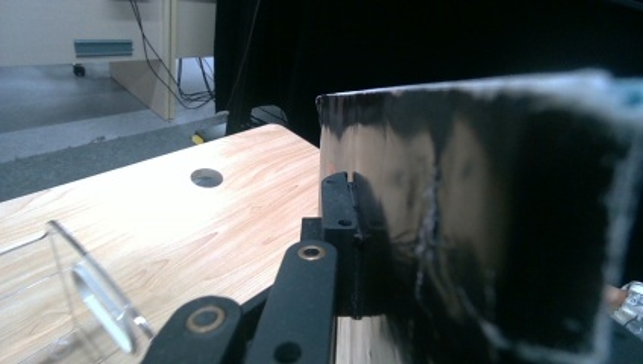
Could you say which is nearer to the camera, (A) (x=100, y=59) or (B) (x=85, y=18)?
(B) (x=85, y=18)

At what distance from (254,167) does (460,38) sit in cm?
98.3

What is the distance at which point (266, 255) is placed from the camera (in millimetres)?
432

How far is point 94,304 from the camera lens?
22.2cm

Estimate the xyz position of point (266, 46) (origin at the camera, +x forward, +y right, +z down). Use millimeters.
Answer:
(1556, -265, -644)

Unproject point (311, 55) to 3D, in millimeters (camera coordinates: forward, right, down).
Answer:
(1597, -51, -616)

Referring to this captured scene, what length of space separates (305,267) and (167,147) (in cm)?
166.5

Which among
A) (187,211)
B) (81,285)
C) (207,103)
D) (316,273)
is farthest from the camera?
(207,103)

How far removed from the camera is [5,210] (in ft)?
1.252

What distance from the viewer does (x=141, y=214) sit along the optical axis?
0.430 meters

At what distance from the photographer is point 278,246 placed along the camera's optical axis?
451 mm

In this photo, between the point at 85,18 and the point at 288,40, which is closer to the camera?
the point at 85,18

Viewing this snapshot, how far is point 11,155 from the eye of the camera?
125.0cm

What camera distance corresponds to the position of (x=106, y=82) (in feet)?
6.191

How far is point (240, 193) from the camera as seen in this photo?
0.517 metres

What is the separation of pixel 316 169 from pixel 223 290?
0.313 m

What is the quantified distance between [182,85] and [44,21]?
2.221ft

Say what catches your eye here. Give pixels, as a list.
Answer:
- magazine (469, 220)
